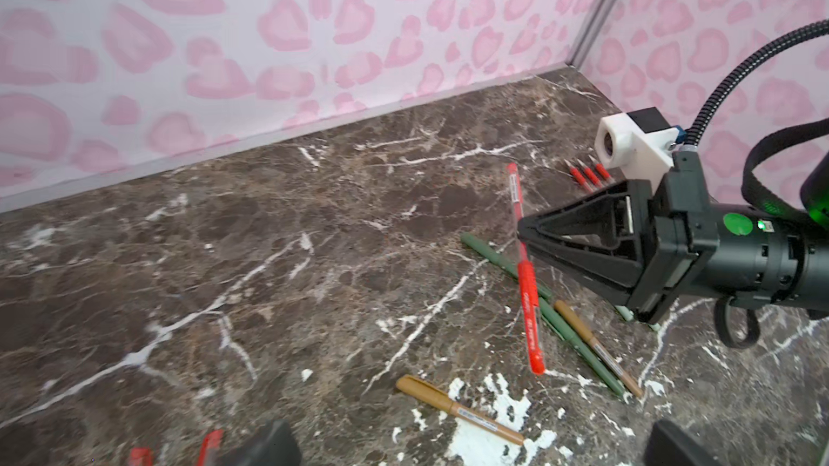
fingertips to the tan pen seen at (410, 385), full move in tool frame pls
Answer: Using the gripper's own axes, the move from the fingertips to the tan pen seen at (410, 385) is 2.1 inches left, 7.9 inches down and 7.9 inches forward.
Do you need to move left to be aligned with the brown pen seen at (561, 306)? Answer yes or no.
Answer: No.
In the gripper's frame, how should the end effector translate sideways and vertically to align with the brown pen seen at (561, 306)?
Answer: To center the brown pen seen at (561, 306) on the tool axis, the gripper moves 4.9 inches right and 7.7 inches down.
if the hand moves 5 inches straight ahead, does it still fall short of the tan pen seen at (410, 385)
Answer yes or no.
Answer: Yes.
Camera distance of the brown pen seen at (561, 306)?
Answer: The z-distance from the camera to the brown pen seen at (561, 306) is 18.0 inches.
